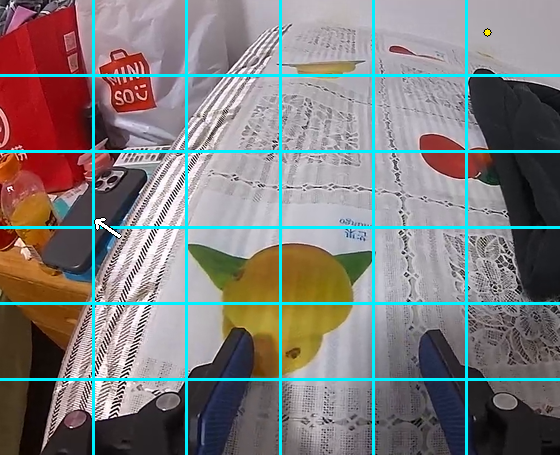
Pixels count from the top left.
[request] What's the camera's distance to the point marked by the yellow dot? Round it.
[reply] About 39 centimeters
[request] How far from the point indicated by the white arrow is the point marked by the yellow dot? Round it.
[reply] About 59 centimeters
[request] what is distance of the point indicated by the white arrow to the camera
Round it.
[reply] About 31 centimeters
